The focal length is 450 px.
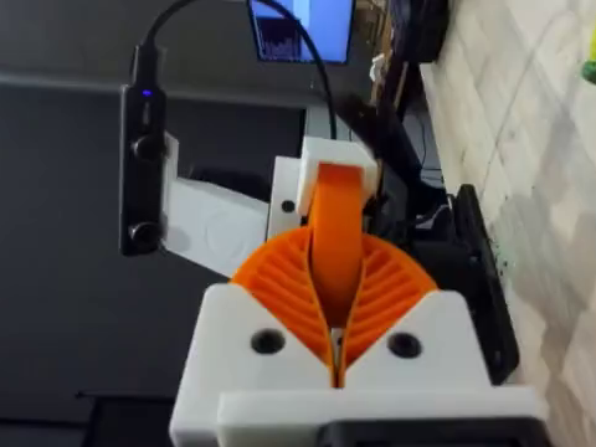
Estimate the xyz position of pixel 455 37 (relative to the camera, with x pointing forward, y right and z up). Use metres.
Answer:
(0.569, 0.201, 0.238)

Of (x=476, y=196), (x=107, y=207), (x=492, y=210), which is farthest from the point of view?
(x=107, y=207)

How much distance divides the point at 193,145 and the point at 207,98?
43.6cm

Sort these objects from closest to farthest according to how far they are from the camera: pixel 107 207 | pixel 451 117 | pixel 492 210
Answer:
1. pixel 492 210
2. pixel 451 117
3. pixel 107 207

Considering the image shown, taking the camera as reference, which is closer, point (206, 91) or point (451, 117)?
point (451, 117)

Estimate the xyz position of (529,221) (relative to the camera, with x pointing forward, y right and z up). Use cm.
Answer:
(34.5, 18.0, 0.1)

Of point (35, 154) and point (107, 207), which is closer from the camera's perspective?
point (107, 207)

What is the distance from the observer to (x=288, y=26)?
1.493 metres

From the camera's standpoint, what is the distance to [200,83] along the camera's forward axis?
316.0 centimetres

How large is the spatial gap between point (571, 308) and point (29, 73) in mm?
3541

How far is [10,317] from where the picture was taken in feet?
7.168

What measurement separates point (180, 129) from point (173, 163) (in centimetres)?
280.3

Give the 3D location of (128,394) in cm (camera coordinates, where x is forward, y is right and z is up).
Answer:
(195.8, -70.9, -71.8)

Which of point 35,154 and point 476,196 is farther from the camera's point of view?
point 35,154

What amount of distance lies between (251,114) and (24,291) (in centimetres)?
165.5

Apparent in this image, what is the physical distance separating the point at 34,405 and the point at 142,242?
80.80 inches

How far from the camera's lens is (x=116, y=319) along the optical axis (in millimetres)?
2171

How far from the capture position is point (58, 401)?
1973mm

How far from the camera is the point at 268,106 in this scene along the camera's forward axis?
3.093 m

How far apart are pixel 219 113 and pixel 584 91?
9.633 feet

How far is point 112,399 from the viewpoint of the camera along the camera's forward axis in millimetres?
1906

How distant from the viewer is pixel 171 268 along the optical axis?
2330 mm

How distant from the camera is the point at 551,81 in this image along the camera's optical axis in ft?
1.066
